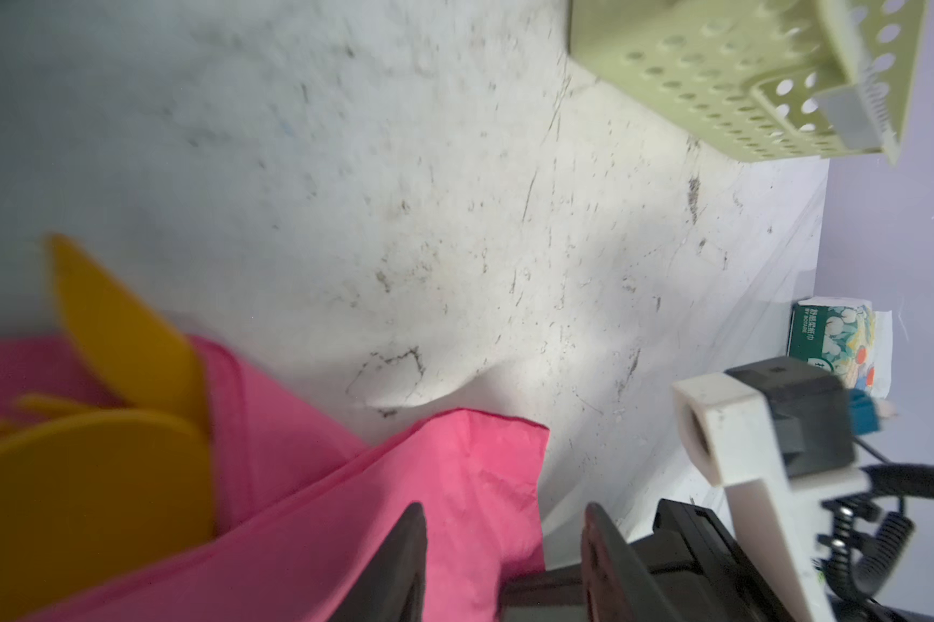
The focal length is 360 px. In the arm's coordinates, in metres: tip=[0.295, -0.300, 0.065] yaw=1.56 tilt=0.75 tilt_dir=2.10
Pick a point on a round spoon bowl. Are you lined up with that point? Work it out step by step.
Round spoon bowl: pixel (84, 475)
Spot straight below the gripper: (430, 465)
Gap right in the image ≈ -0.076 m
Gap up in the image ≈ 0.025 m (as if seen from straight overhead; perspective puts the point's pixel below the landing spot)
Image right, in the arm's axes = (cos(yaw), sin(yaw)) = (cos(1.56), sin(1.56)) = (0.011, 1.000)
Image up, in the arm's axes = (-sin(yaw), cos(yaw)) = (-1.000, 0.011)
Move = gap right × image right + gap up × image up = -0.076 × (0.011, 1.000) + 0.025 × (-1.000, 0.011) = (-0.026, -0.076) m
New position = tip + move = (0.295, -0.300) + (-0.026, -0.076) = (0.269, -0.376) m
Length of the move = √((-0.026)² + (-0.076)²) = 0.080 m
Lined up (within 0.02 m)? 0.080 ≥ 0.02, so no
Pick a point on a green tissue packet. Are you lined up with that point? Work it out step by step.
Green tissue packet: pixel (831, 341)
Spot straight below the gripper: (430, 465)
Gap right in the image ≈ 0.447 m
Gap up in the image ≈ -0.002 m
Image right, in the arm's axes = (cos(yaw), sin(yaw)) = (cos(1.56), sin(1.56)) = (0.011, 1.000)
Image up, in the arm's axes = (-sin(yaw), cos(yaw)) = (-1.000, 0.011)
Move = gap right × image right + gap up × image up = 0.447 × (0.011, 1.000) + (-0.002) × (-1.000, 0.011) = (0.007, 0.447) m
New position = tip + move = (0.295, -0.300) + (0.007, 0.447) = (0.302, 0.147) m
Length of the move = √(0.007² + 0.447²) = 0.447 m
Lined up (within 0.02 m)? 0.447 ≥ 0.02, so no
